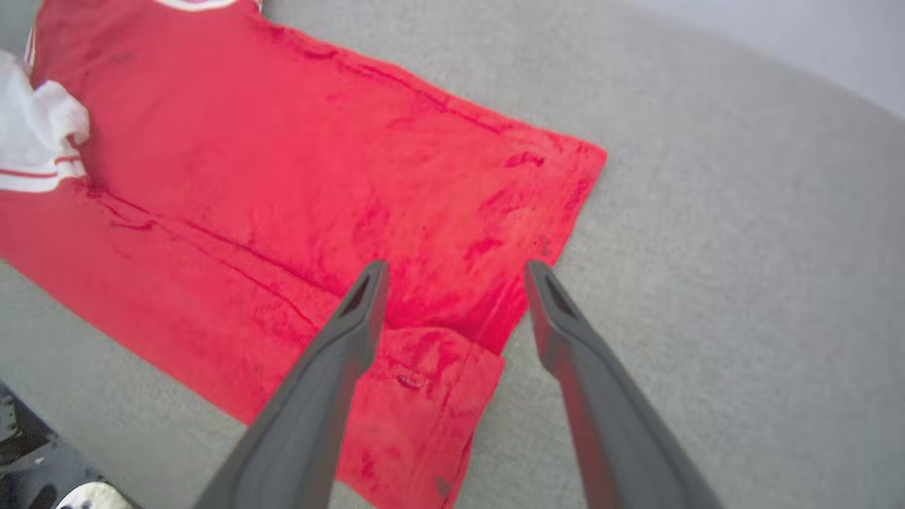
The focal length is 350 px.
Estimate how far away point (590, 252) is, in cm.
20.0
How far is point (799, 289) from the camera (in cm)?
19.7
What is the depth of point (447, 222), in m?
0.204
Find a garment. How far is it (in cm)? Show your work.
Position in the image: (282, 162)
Edges: (181, 382), (331, 44)
Span in pixels = √((331 - 181)² + (382 - 44)²) = 370 px
Real span ≈ 24.0 cm
Distance = focal length × real span / span in pixels = 350 × 24.0 / 370 = 22.7 cm
